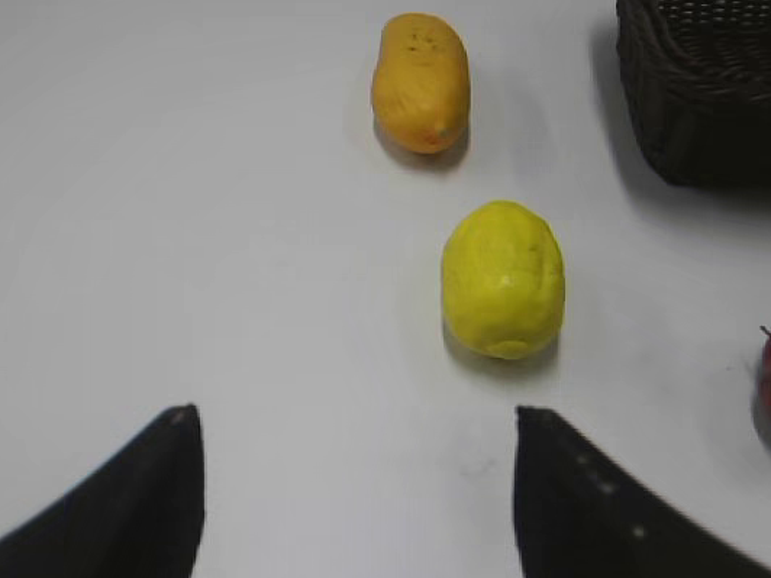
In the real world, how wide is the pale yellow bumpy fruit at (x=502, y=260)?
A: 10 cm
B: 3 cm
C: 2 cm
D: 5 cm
D
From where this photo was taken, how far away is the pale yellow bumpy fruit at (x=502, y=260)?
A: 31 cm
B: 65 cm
A
